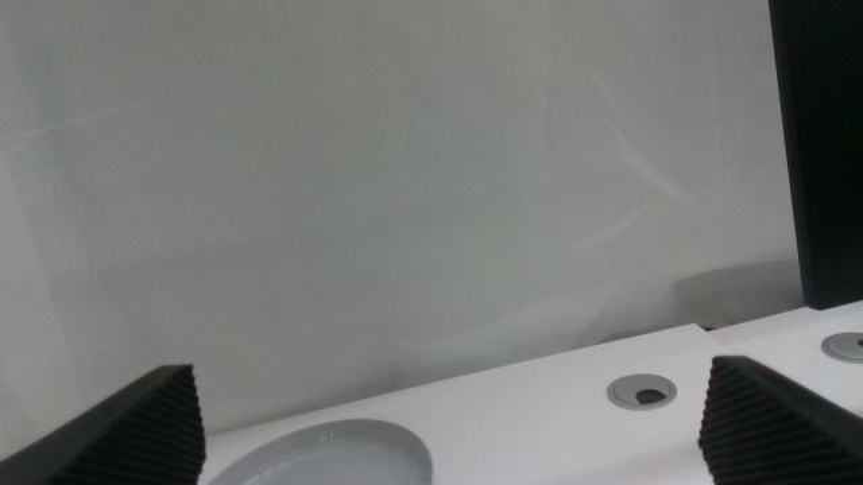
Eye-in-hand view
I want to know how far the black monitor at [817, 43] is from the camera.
15.4 inches from the camera.
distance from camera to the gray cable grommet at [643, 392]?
It's about 20.6 inches away.
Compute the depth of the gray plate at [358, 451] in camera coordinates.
Approximately 19.9 inches.
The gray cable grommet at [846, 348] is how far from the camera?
About 21.5 inches from the camera.
